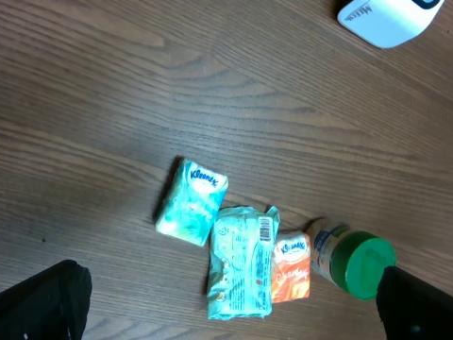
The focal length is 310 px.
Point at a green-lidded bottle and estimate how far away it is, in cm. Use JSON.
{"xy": [352, 254], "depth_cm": 30.1}
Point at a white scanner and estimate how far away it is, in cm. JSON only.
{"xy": [387, 22], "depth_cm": 33.3}
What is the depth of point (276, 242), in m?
0.338
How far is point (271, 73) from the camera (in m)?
0.341
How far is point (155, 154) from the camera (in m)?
0.308
